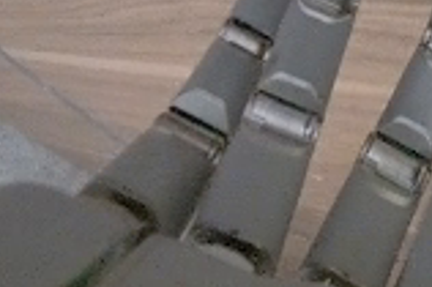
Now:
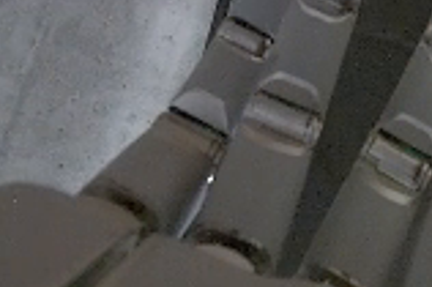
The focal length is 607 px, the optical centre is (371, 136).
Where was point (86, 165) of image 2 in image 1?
out of view
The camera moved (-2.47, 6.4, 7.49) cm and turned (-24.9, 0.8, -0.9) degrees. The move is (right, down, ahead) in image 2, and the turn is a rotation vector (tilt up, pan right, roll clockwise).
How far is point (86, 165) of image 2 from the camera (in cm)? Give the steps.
In image 1: out of view, so can't triangulate
Depth: about 85.8 cm
